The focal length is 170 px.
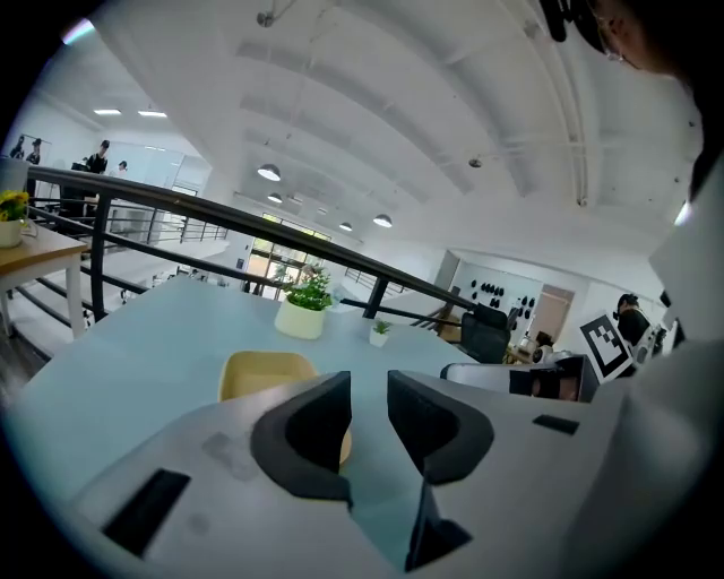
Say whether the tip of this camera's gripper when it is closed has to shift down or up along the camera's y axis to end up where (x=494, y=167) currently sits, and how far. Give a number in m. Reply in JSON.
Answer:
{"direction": "up", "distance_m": 2.328}

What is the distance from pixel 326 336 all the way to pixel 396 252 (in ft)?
17.945

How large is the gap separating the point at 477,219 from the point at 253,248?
22.320 feet

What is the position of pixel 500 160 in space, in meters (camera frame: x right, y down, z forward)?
(2.313, -2.171, 2.038)

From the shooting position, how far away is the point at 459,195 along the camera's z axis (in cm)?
370.3

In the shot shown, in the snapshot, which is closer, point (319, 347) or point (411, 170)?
point (319, 347)

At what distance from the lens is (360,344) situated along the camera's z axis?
486 millimetres

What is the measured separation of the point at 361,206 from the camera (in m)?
5.658

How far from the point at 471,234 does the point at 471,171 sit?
4.582 feet

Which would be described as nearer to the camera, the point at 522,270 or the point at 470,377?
the point at 470,377

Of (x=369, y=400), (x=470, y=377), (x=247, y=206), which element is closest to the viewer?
(x=470, y=377)

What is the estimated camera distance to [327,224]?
254.17 inches

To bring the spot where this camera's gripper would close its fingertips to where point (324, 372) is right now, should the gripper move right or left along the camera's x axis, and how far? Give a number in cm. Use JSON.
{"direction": "left", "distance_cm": 8.7}

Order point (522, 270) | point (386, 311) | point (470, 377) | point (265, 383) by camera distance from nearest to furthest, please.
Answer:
point (470, 377)
point (265, 383)
point (386, 311)
point (522, 270)

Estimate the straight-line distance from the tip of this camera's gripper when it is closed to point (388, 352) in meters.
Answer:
0.423

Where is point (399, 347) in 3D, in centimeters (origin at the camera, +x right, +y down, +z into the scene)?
(12.1, 20.9, 56.4)

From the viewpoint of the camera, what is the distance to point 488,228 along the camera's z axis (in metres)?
3.140

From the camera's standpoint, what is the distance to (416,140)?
8.527ft

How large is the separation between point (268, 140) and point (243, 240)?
3.411m

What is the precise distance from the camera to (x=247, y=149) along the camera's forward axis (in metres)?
3.322

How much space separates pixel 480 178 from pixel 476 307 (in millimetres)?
3269

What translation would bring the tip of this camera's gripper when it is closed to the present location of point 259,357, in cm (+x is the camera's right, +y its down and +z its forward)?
(-15.4, 4.6, 9.7)

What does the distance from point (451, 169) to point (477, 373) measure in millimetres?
4298

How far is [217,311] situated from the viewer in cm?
33.7

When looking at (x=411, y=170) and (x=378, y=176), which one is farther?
(x=378, y=176)

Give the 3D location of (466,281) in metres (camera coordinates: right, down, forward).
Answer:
(3.205, -0.193, 4.919)

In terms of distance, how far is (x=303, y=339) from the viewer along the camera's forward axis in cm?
39.5
